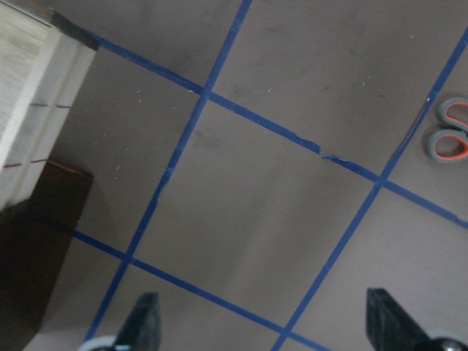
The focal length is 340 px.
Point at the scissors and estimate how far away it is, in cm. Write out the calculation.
Position in the image: (446, 109)
Endpoints: (447, 99), (447, 163)
Span in pixels = 163 - 99 = 64 px
True span: about 7.4 cm
Depth = focal length * true span / span in pixels = 340 * 7.4 / 64 = 39.3 cm
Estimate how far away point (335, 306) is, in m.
0.453
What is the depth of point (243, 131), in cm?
40.8
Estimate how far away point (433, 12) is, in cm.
37.2
